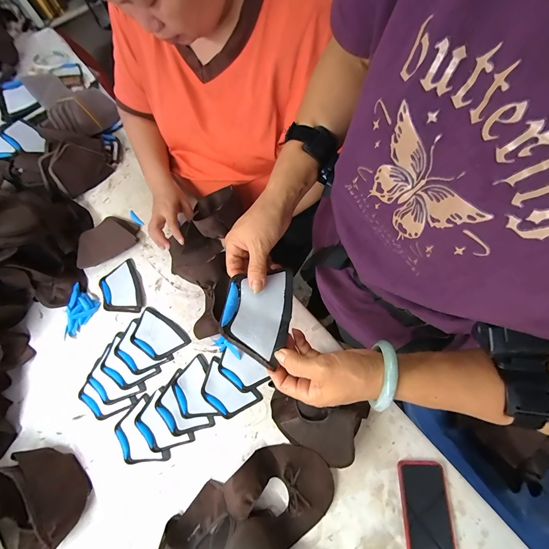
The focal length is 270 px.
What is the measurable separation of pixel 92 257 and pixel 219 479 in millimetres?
517

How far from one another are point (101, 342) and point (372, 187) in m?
0.61

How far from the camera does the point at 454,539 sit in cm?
44.3

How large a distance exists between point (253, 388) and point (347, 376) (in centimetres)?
31.7

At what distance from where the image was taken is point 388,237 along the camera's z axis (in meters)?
0.25

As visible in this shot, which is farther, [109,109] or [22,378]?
[109,109]

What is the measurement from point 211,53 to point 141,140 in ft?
0.81

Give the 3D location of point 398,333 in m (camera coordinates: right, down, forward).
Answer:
(0.167, 0.079, 0.360)

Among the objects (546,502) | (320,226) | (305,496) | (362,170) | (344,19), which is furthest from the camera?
(546,502)

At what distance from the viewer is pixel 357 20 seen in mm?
244

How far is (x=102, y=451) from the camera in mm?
500

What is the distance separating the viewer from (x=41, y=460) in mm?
465

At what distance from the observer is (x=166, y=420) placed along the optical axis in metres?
0.50

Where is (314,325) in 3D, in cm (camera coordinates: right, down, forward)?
(8.3, 10.8, 55.8)

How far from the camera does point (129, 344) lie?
0.55 meters

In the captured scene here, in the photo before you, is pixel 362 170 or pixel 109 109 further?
pixel 109 109

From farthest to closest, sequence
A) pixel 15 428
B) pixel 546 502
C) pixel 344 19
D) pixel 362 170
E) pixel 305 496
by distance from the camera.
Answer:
pixel 546 502
pixel 15 428
pixel 305 496
pixel 344 19
pixel 362 170

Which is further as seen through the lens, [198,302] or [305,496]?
[198,302]

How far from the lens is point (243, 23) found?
0.40 metres

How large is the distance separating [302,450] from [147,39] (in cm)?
74.9

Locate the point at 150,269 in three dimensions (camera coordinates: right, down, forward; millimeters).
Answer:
(-281, -12, 605)

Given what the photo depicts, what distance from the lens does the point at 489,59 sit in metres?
0.14

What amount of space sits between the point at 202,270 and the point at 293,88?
343 millimetres
